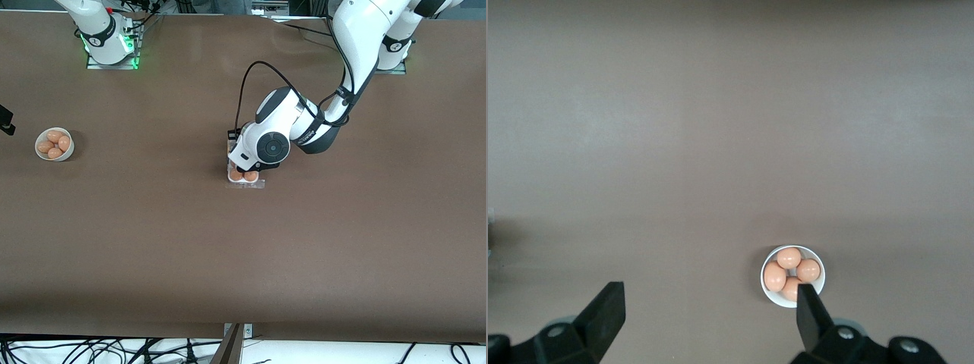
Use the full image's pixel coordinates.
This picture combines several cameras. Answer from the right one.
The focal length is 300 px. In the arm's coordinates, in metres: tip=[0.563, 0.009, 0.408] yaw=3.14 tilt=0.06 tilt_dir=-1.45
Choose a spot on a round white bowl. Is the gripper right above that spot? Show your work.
Round white bowl: pixel (764, 265)
Where the gripper would land: (726, 202)
Error right in the picture ≈ 0.070 m
Error up in the picture ≈ -0.116 m
Picture right, in the arm's axes = (cos(yaw), sin(yaw)) = (cos(3.14), sin(3.14)) = (-1.000, 0.002)
Picture up, in the arm's axes = (-sin(yaw), cos(yaw)) = (-0.002, -1.000)
Move = error right * picture right + error up * picture up = 0.070 * (-1.000, 0.002) + (-0.116) * (-0.002, -1.000) = (-0.070, 0.116) m
New position = tip + move = (0.563, 0.009) + (-0.070, 0.116) = (0.493, 0.125) m
Distance to move = sqrt((-0.070)^2 + 0.116^2) = 0.135 m
Lined up (within 0.02 m)? 0.135 >= 0.02, so no
